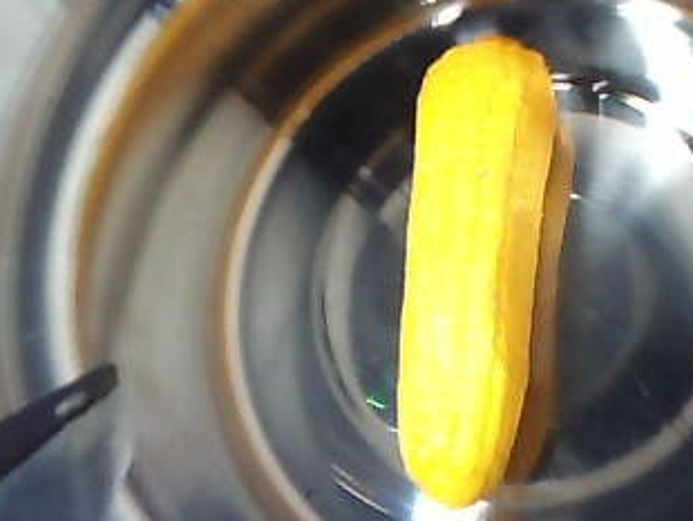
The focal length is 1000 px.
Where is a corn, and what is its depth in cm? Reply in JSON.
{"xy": [475, 269], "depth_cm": 26.5}
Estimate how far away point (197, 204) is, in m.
0.32
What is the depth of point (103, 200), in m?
0.27
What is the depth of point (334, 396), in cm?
32.5
